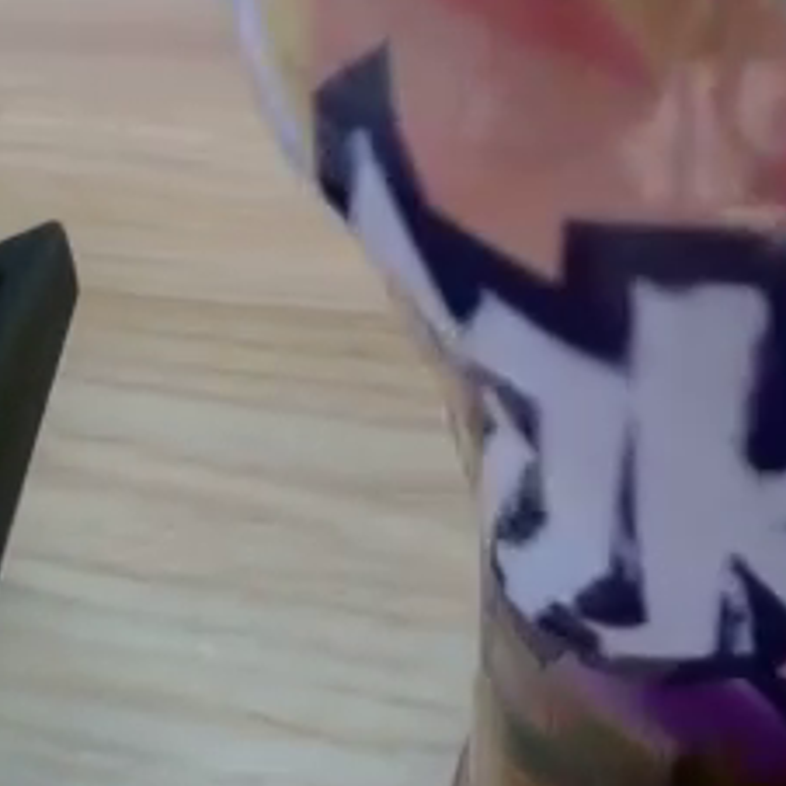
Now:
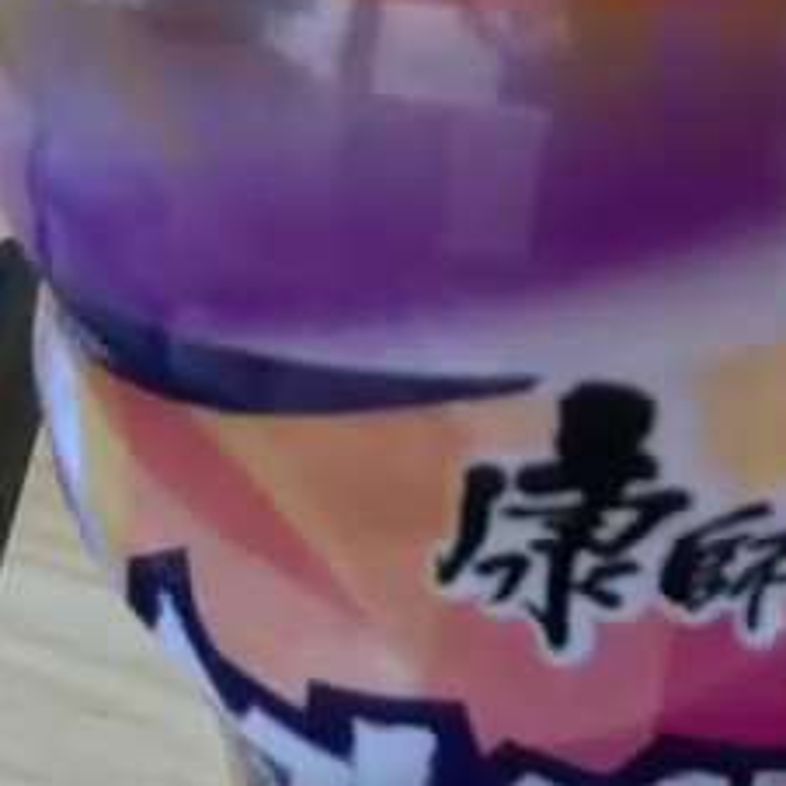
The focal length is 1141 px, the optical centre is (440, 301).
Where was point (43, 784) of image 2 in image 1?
[212, 589]
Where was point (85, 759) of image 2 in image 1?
[250, 563]
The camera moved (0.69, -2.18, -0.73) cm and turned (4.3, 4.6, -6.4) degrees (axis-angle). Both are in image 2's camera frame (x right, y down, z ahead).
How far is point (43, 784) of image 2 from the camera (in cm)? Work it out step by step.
In image 1: (212, 589)
Lens distortion: small
With the camera's turn undone = (212, 589) rotated by (-4.3, -4.6, 6.4) degrees = (72, 655)
Shift in y = 655 - 784 = -129 px
Pixels from centre = 655 - 301 = 354 px
Depth = (focal length · move down - pixels from centre · move ahead) / shift = (1141 · (-2.18) - 354 · (-0.73)) / (-129) = (-2487.38 - (-258.42)) / (-129) = -2228.96 / (-129) = 17.3 cm
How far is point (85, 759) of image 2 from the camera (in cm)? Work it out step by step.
In image 1: (250, 563)
Lens distortion: small
With the camera's turn undone = (250, 563) rotated by (-4.3, -4.6, 6.4) degrees = (115, 631)
Shift in y = 631 - 759 = -128 px
Pixels from centre = 631 - 301 = 330 px
Depth = (focal length · move down - pixels from centre · move ahead) / shift = (1141 · (-2.18) - 330 · (-0.73)) / (-128) = (-2487.38 - (-240.9)) / (-128) = -2246.48 / (-128) = 17.6 cm
